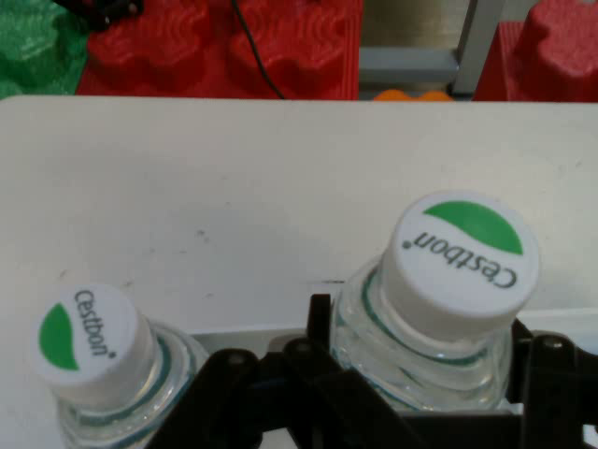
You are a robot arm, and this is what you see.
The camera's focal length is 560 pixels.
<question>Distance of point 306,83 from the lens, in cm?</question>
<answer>~58.2 cm</answer>
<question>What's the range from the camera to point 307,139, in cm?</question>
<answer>~44.3 cm</answer>
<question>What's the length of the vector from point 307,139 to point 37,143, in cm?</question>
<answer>~21.3 cm</answer>
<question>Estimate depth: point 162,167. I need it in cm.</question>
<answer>~43.2 cm</answer>
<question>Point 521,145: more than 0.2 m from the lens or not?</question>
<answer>Yes</answer>
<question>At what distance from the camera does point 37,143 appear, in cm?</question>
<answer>~45.0 cm</answer>
